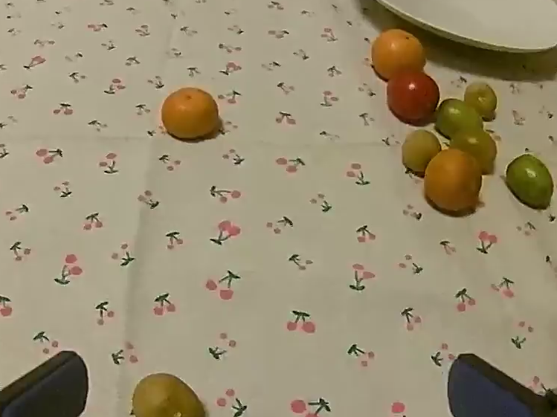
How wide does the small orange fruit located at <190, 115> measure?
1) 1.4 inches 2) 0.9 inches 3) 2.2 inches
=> 1
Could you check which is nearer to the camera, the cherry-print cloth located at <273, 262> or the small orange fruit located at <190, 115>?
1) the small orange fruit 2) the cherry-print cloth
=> 2
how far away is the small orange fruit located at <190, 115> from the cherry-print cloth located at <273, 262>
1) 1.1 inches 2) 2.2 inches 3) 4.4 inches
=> 3
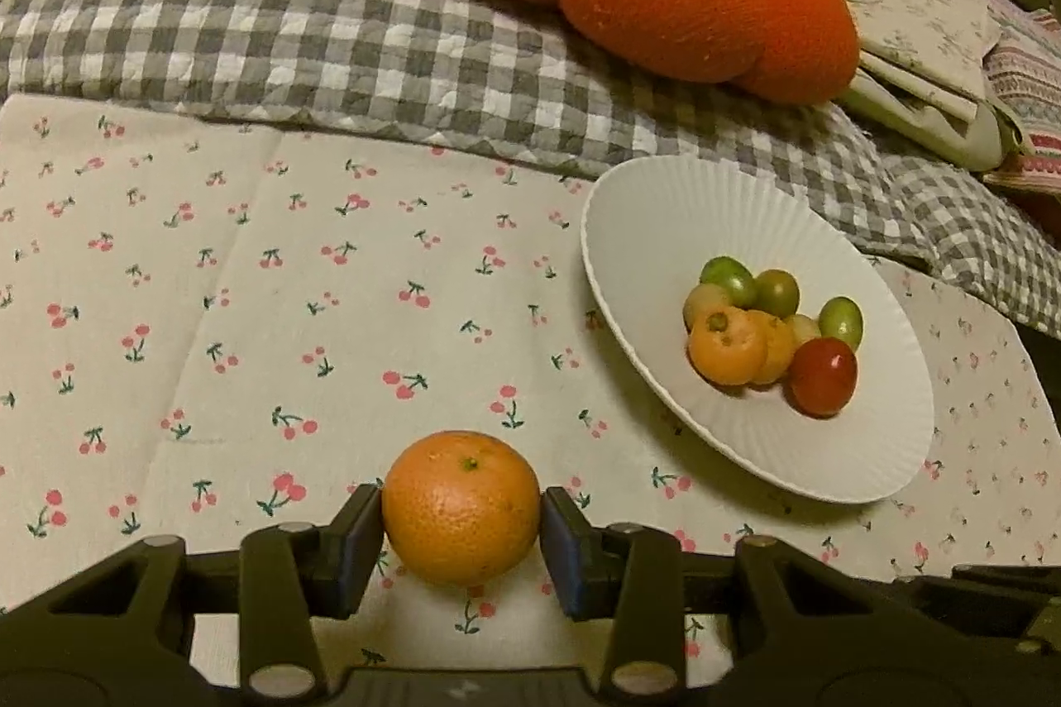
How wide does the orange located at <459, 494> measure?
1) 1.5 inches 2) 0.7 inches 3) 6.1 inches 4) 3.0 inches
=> 1
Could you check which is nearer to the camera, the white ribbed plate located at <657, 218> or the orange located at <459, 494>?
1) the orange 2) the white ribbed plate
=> 1
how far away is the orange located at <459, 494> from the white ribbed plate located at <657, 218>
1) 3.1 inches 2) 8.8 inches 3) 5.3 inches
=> 2
